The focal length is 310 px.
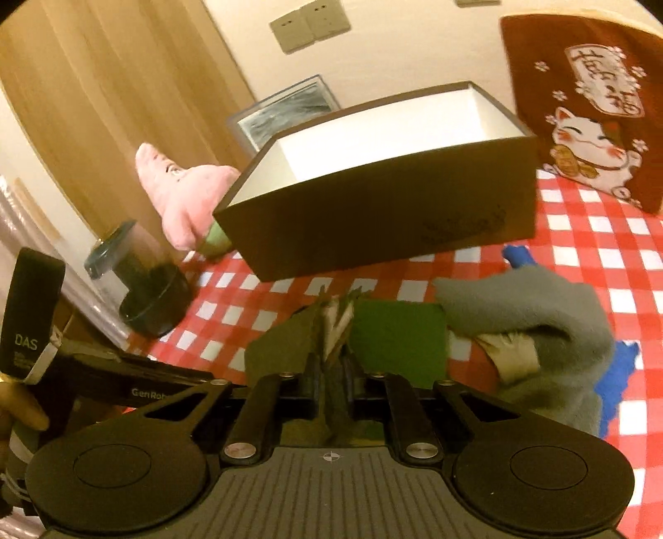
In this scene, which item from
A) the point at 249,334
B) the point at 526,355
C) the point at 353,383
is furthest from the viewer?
the point at 249,334

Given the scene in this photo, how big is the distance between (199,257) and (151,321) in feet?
0.577

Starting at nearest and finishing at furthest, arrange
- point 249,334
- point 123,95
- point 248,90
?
point 249,334
point 123,95
point 248,90

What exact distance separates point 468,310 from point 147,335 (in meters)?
0.436

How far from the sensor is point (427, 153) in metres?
0.239

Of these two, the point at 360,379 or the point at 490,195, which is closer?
the point at 360,379

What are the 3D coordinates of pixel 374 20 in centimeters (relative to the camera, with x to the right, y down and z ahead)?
(8.2, -50.6, 42.5)

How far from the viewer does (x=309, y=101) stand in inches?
21.86

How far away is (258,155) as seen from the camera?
44.5 centimetres

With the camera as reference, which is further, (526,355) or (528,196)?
(528,196)

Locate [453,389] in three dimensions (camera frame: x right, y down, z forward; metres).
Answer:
(0.035, 0.030, 0.082)

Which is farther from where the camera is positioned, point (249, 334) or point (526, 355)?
point (249, 334)

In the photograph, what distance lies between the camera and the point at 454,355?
24.0 cm

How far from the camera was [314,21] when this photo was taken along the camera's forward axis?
0.460 metres

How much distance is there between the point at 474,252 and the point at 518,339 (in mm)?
130

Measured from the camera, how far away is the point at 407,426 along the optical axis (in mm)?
64

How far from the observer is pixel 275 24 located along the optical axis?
1.592 feet

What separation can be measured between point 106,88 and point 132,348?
46.7 centimetres

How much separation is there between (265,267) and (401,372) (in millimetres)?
240

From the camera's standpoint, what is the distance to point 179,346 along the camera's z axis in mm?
385

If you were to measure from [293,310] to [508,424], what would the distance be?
30.3 cm

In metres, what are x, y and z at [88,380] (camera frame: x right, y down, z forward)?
(-0.138, 0.053, 0.129)

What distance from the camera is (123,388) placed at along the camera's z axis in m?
0.140
